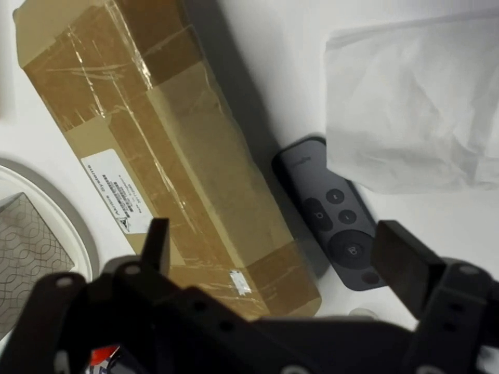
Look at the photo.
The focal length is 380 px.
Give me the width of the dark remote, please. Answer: 4.8 cm
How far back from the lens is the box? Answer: 24.6 cm
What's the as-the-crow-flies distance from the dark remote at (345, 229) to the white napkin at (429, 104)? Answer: 10.9 cm
